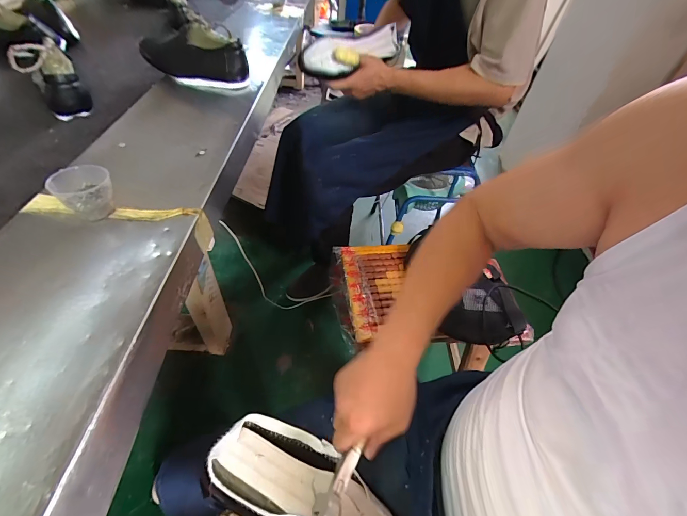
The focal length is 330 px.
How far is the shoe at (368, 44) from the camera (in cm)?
70.1
